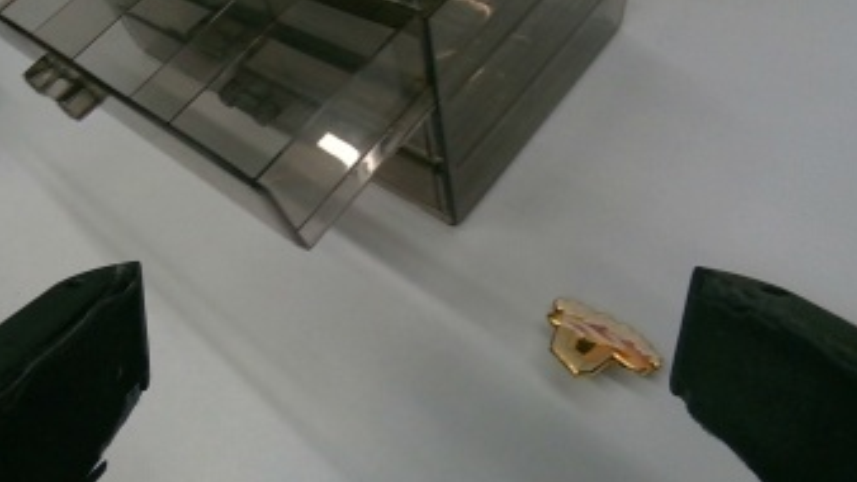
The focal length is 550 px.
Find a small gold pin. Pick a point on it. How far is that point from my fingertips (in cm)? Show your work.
Where the fingertips would meet: at (395, 270), depth ≈ 11.2 cm
Small gold pin: at (604, 341), depth ≈ 18.2 cm
Ahead = object depth - fingertip depth = 18.2 - 11.2 = 7.0 cm
Right of the fingertips ≈ 7.5 cm
Down from the fingertips ≈ 2.8 cm
Total distance = √(ahead² + right² + down²) = √(7.0² + 7.5² + 2.8²) = 10.6 cm
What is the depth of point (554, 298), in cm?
20.0
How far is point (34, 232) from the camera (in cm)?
28.4
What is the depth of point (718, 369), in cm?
7.9
